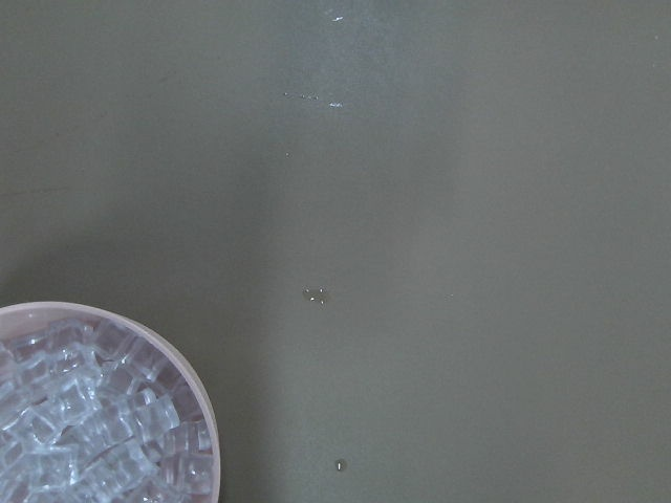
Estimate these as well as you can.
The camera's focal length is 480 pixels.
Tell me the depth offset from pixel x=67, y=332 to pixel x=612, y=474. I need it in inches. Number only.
3

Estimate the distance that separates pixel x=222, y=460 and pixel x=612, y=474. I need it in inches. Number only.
12

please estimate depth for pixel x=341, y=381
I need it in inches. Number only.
15

